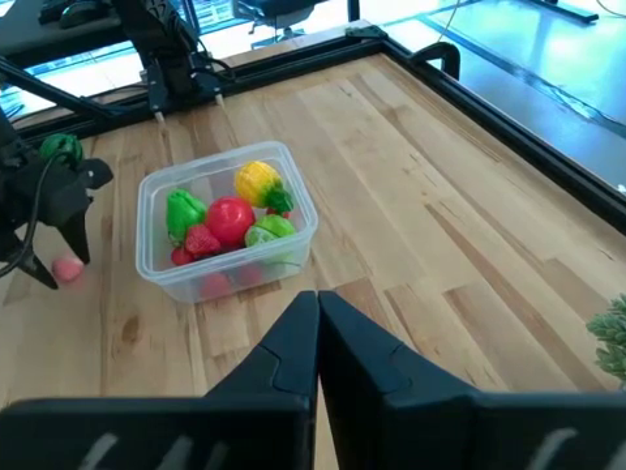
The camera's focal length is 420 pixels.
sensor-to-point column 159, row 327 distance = 39.0 cm.
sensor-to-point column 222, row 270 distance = 37.5 cm.
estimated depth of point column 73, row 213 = 35.8 cm.
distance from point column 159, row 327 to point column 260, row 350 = 35.2 cm.
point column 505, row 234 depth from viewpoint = 43.2 cm.
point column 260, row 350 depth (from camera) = 7.2 cm.
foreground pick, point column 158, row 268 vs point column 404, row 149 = Point column 158, row 268.
